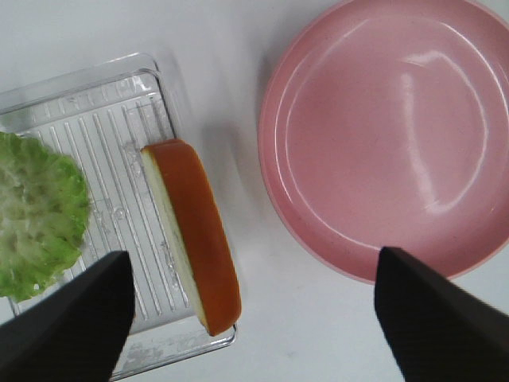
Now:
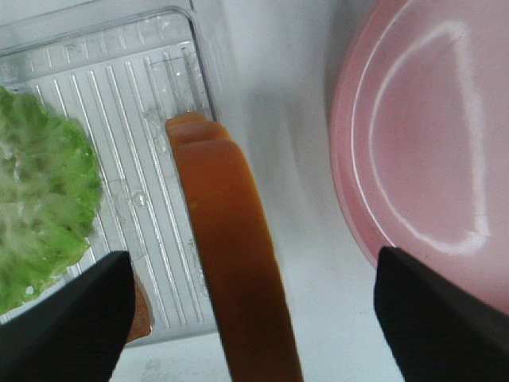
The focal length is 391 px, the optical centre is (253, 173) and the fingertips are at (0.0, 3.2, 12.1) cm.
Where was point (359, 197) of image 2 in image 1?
[285, 195]
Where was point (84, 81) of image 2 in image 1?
[76, 126]
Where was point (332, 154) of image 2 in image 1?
[262, 164]
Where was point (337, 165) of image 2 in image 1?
[266, 171]
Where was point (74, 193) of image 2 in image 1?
[68, 211]
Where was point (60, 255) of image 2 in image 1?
[58, 260]
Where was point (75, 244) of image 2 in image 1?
[69, 252]
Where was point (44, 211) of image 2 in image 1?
[45, 226]
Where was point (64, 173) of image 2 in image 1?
[60, 196]
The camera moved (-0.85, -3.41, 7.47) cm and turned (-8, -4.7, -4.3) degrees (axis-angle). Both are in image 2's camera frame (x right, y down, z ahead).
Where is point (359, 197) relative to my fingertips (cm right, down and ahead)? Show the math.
In image 1: (285, 195)
Lens distortion: small
Corrected for the turn = (285, 195) rotated by (8, 4.7, 4.3) degrees = (318, 144)
Shift in y = 144 - 197 = -53 px
Pixels from centre = 144 - 173 = -29 px
Depth = (focal length * move down - pixels from centre * move ahead) / shift = (391 * (-3.41) - (-29) * 7.47) / (-53) = (-1333.31 - (-216.63)) / (-53) = -1116.68 / (-53) = 21.1 cm
Right of the camera = (x - centre x) * depth / focal length = (359 - 253) * 21.1 / 391 = 5.7 cm
Down from the camera = (y - centre y) * depth / focal length = (197 - 173) * 21.1 / 391 = 1.3 cm
Offset = (right, down, depth) - fingertips = (5.7, 1.3, 21.1) - (0.0, 3.2, 12.1) = (5.7, -1.9, 9.0) cm
Would closing now pinch that exact spot? no
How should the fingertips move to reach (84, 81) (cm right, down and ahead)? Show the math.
In image 1: (76, 126)
Lens distortion: small
Corrected for the turn = (76, 126) rotated by (8, 4.7, 4.3) degrees = (115, 60)
Shift in x = 115 - 84 = 31 px
Pixels from centre = 115 - 253 = -138 px
Depth = (focal length * move right - pixels from centre * move ahead) / shift = (391 * (-0.85) - (-138) * 7.47) / 31 = (-332.35 - (-1030.86)) / 31 = 698.51 / 31 = 22.5 cm
Right of the camera: about -9.6 cm
Down from the camera: about -5.2 cm
Offset = (right, down, depth) - fingertips = (-9.6, -5.2, 22.5) - (0.0, 3.2, 12.1) = (-9.6, -8.4, 10.4) cm
Would closing now pinch that exact spot? no
